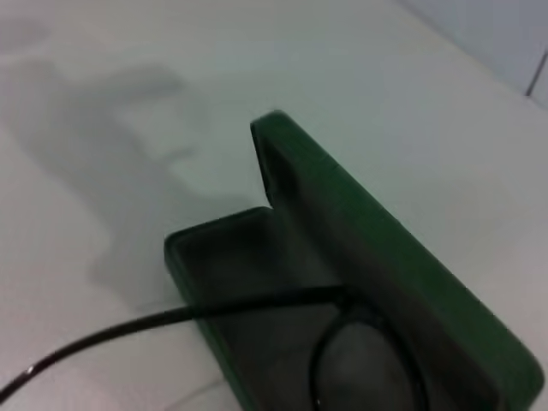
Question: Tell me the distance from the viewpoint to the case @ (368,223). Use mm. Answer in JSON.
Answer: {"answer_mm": 197}

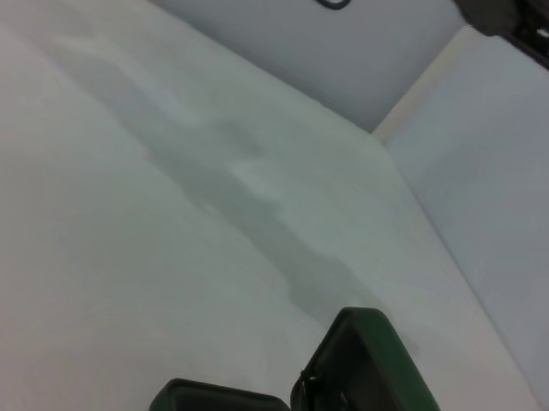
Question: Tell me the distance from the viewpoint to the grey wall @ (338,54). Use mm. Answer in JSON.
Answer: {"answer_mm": 708}

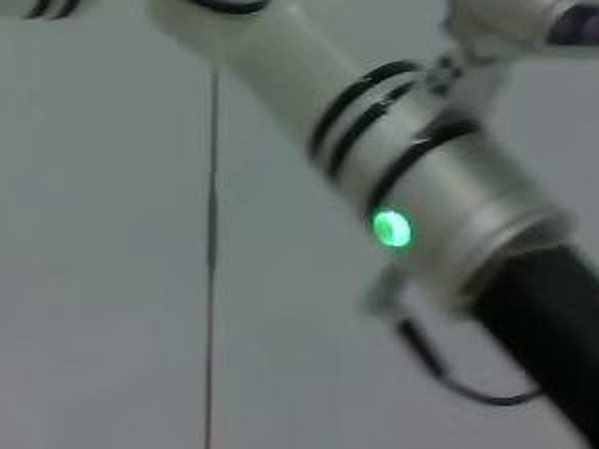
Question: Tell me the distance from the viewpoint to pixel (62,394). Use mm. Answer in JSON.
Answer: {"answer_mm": 807}

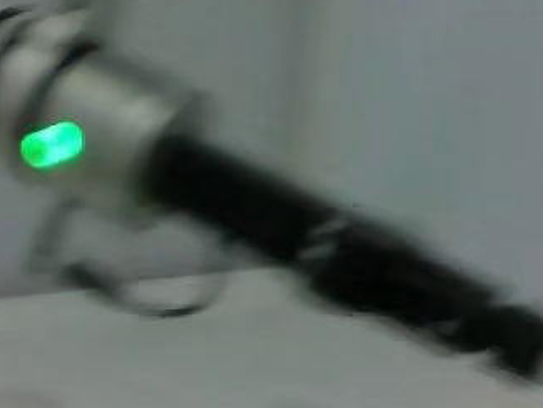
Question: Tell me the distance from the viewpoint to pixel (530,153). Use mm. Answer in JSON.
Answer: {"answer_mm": 606}

